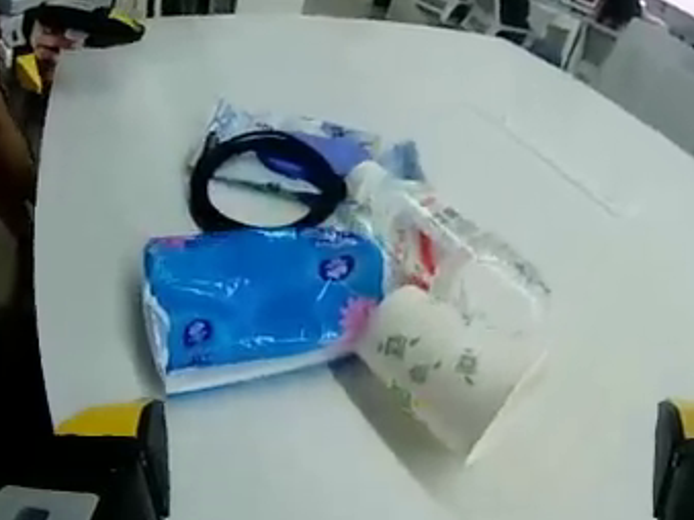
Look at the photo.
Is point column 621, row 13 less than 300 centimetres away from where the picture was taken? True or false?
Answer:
True.
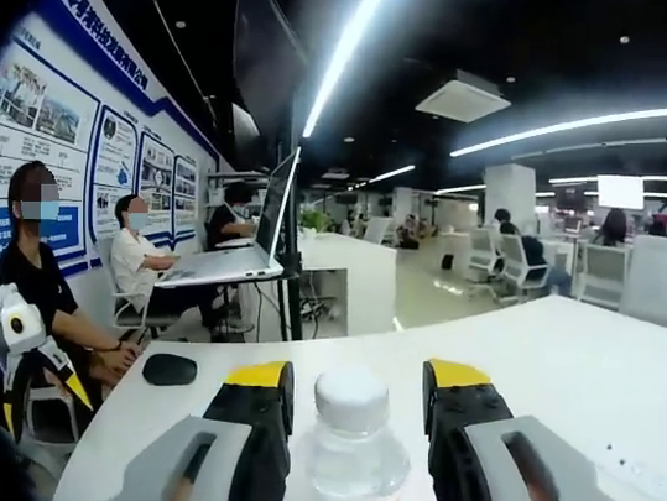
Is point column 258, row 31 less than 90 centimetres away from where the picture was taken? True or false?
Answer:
True.
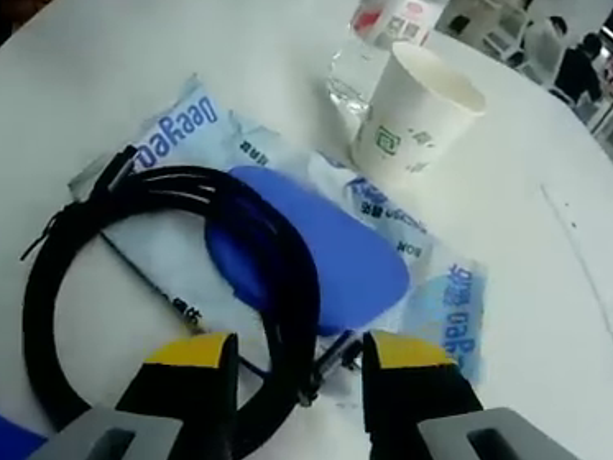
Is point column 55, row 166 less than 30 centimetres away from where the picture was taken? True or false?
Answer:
True.
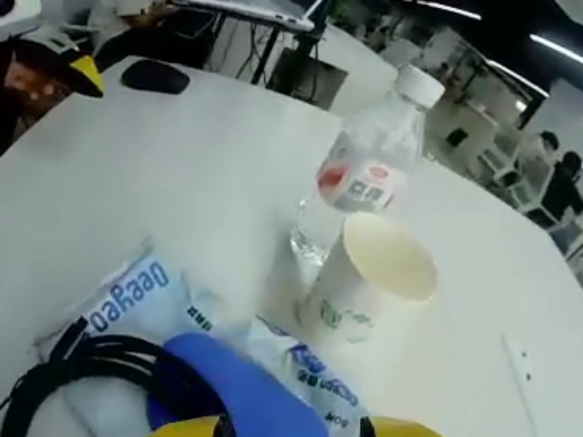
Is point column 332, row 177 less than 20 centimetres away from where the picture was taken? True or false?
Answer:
False.
